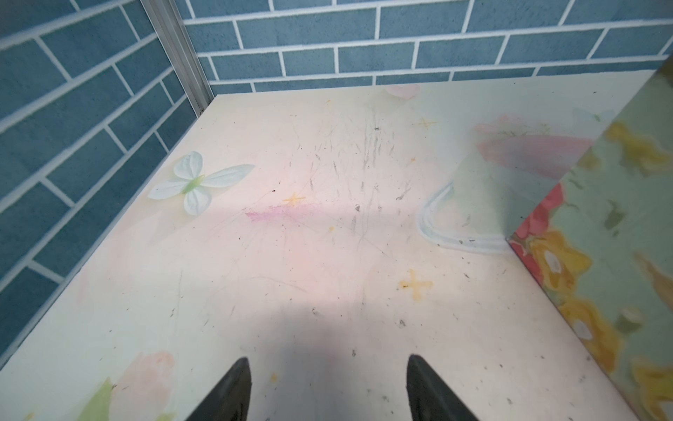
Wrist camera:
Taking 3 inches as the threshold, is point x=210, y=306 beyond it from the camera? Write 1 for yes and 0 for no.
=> 1
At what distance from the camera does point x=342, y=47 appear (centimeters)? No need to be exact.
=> 37 centimeters
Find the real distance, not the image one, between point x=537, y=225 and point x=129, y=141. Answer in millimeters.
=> 460 millimeters
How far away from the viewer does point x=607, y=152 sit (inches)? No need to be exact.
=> 5 inches
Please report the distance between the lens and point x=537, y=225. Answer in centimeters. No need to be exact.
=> 16 centimeters
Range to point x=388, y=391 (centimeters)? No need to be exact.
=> 14 centimeters
